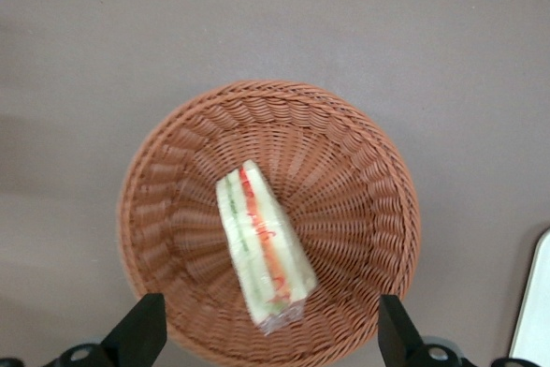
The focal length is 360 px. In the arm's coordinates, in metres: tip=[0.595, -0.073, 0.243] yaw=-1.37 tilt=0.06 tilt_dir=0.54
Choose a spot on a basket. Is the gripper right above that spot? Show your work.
Basket: at (338, 174)
Where the gripper would land: (291, 219)
Gap right in the image ≈ 0.047 m
Gap up in the image ≈ 0.037 m
Image right, in the arm's axes = (cos(yaw), sin(yaw)) = (cos(-1.37), sin(-1.37)) = (0.199, -0.980)
Image up, in the arm's axes = (-sin(yaw), cos(yaw)) = (0.980, 0.199)
Move = gap right × image right + gap up × image up = 0.047 × (0.199, -0.980) + 0.037 × (0.980, 0.199) = (0.046, -0.039) m
New position = tip + move = (0.595, -0.073) + (0.046, -0.039) = (0.641, -0.112) m
Length of the move = √(0.046² + (-0.039)²) = 0.060 m
Lined up (within 0.02 m)? 0.060 ≥ 0.02, so no
